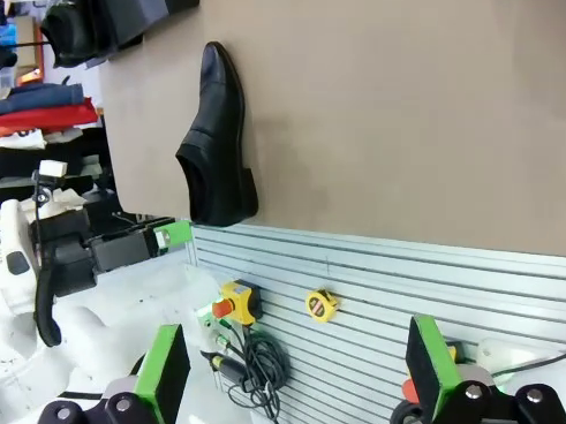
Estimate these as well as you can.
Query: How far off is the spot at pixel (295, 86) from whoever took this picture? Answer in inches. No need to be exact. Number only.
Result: 20
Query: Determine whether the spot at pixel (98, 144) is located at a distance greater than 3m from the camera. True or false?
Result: False.
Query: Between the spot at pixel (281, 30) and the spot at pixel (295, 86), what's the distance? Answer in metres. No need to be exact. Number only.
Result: 0.08
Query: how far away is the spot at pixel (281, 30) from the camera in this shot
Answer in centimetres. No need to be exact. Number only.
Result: 51
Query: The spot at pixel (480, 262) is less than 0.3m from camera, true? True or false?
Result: False.
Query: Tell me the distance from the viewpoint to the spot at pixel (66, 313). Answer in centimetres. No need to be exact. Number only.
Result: 86
